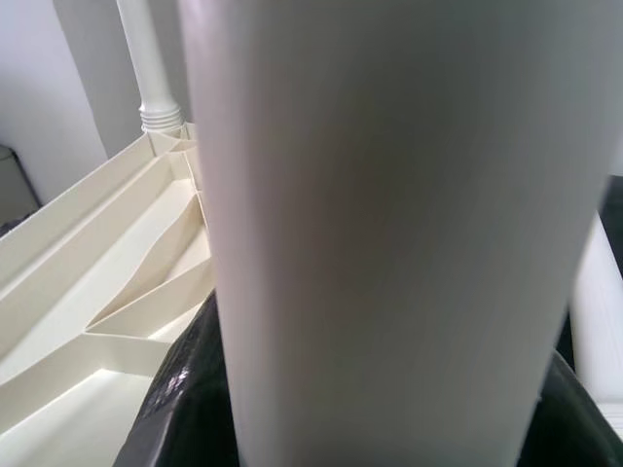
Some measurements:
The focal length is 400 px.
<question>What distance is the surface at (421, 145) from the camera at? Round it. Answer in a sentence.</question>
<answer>I'd estimate 4 centimeters.</answer>
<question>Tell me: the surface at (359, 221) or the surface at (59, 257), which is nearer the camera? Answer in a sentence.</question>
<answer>Pretty sure it's the surface at (359, 221).</answer>
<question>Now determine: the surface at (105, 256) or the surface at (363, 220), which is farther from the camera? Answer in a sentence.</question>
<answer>That would be the surface at (105, 256).</answer>
